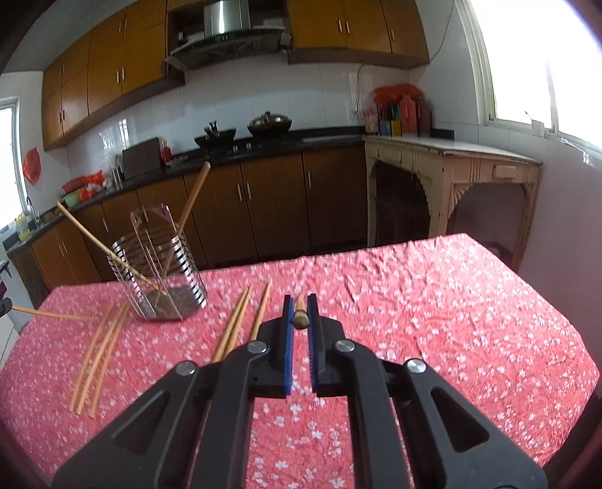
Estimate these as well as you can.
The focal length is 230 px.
Operator: Along the optical axis, what's the offset from pixel (210,56) to pixel (163,113)? (Unit: m) A rough figure will do.
Robot: 0.3
Operator: From pixel (210,56), how far is pixel (377,263)? (Unit: m) A rough figure will do.
Robot: 1.8
Operator: Please give distance of pixel (163,113) from pixel (366,147). (Unit: m) A rough figure will do.
Robot: 1.7
Operator: Need to know if pixel (392,82) is further from the camera than pixel (124,284).
Robot: Yes.
Operator: If you stretched a string from pixel (124,284) straight to pixel (392,82), how long would it be? (Unit: m) A rough figure will do.
Robot: 2.3
Operator: Quick one: depth of pixel (366,147)? (Unit: m) A rough figure will do.
Robot: 1.3
Operator: Is pixel (124,139) more in the foreground than pixel (377,263)?
Robot: No.
